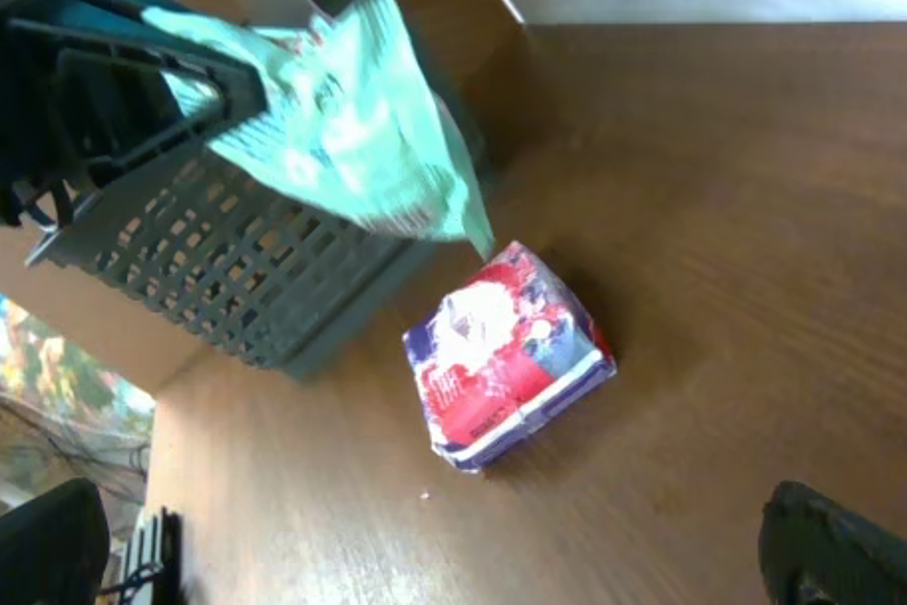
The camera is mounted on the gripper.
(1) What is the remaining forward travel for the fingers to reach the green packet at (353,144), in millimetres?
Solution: 129
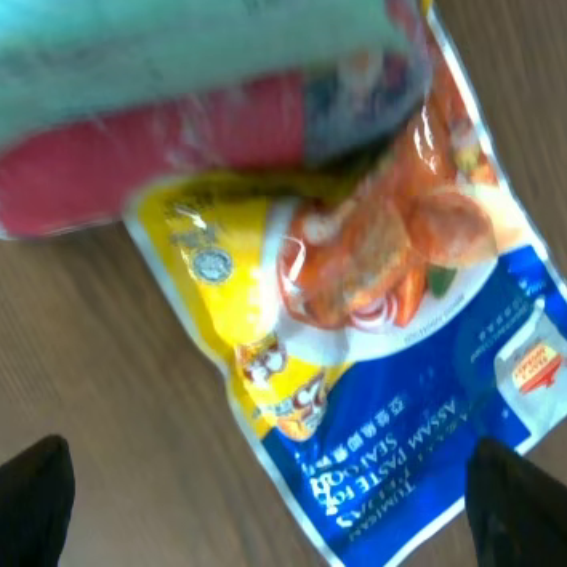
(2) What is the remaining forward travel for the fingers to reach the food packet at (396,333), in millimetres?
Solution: 82
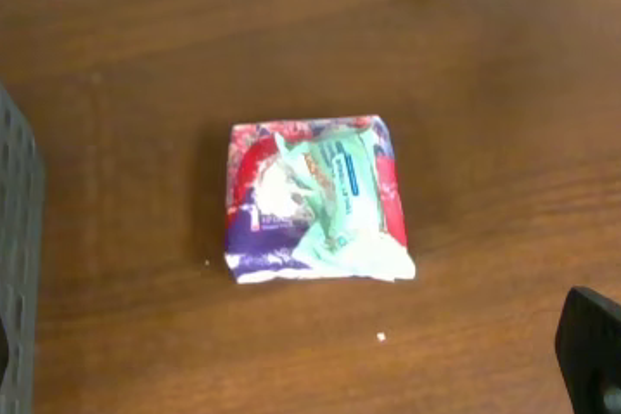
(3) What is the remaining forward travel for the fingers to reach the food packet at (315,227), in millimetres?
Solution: 252
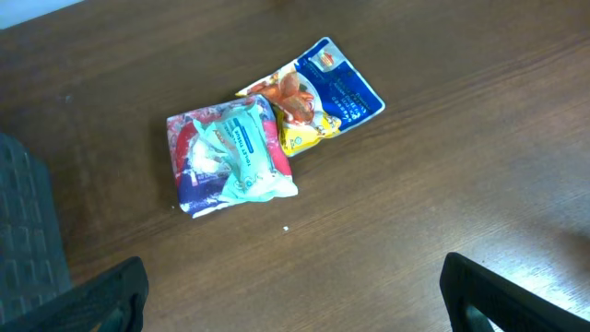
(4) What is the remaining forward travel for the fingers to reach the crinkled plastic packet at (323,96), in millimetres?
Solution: 344
